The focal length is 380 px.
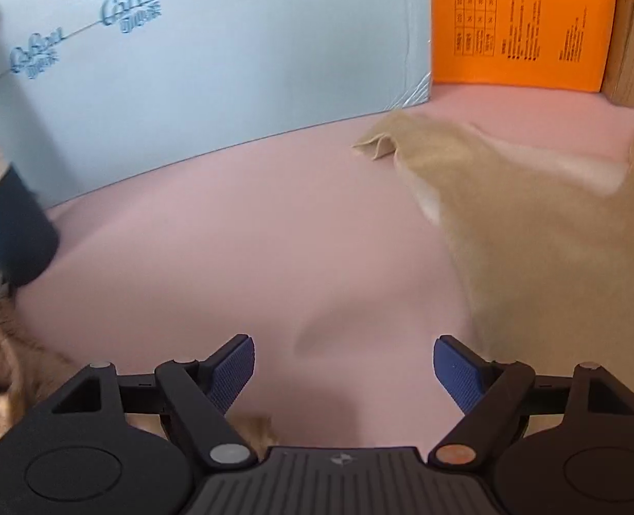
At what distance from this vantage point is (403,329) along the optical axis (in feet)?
0.594

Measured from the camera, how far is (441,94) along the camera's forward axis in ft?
1.063

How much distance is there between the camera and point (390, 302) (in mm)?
192

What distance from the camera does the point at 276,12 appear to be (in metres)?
0.234

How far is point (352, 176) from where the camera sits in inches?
10.28

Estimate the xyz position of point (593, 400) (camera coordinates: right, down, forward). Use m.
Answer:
(0.069, 0.037, 0.075)

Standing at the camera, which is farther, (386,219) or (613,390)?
(386,219)

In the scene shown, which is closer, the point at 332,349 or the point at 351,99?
the point at 332,349

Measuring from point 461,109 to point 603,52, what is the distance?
18.3 cm

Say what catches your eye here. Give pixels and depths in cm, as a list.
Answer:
- light blue box (213, 69): 25.8 cm
- beige sleeveless garment (572, 249): 17.7 cm
- pink tabletop (239, 234): 24.1 cm
- orange box (521, 2): 26.0 cm

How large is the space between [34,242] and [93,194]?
79 mm

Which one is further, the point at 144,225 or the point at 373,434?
the point at 144,225

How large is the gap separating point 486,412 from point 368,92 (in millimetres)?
282

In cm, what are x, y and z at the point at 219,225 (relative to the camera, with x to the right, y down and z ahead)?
(-6.4, -2.1, 25.0)

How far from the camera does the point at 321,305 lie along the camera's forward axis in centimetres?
19.7

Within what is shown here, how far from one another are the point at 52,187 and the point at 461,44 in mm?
404

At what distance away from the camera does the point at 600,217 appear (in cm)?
18.8

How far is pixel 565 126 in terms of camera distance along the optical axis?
273 millimetres
